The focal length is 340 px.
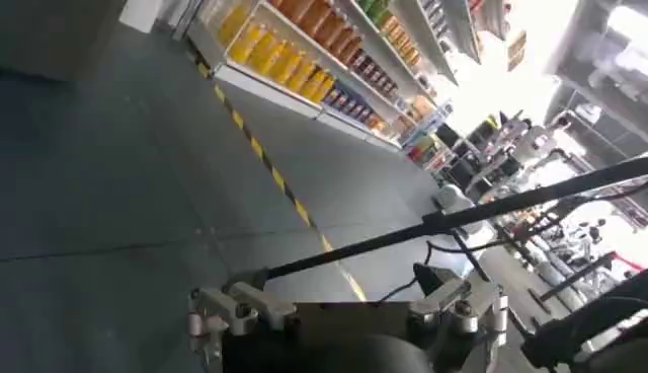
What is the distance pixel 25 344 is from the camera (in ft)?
1.499

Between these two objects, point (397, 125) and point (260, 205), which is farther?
point (397, 125)

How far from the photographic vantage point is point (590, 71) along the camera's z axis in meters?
6.183

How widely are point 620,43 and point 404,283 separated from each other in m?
6.046

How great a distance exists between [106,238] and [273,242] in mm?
482

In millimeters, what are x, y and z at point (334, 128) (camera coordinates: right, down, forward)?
(60, -570, 2966)

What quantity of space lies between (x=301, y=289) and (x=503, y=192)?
11.184ft

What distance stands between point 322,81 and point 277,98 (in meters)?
0.364

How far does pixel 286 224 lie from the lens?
1185mm

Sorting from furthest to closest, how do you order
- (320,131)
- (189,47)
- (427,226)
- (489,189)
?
(489,189), (320,131), (189,47), (427,226)

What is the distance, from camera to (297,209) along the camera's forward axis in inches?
52.62

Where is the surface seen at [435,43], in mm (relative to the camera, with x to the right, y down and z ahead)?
(876, -1212, 2703)

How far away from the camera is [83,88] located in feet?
3.041

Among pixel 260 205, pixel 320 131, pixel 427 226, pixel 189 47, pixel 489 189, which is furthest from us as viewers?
pixel 489 189

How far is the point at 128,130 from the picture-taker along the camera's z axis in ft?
3.068

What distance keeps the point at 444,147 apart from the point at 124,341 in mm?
5134

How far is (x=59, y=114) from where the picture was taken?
79.3 centimetres

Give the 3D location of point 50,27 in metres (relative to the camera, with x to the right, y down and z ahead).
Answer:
(-0.617, -0.365, 0.737)

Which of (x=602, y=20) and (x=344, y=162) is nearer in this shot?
(x=344, y=162)

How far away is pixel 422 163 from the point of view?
508.6cm

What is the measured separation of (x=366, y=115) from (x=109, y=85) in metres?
2.356

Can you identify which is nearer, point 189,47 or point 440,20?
point 189,47

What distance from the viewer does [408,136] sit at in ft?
13.851
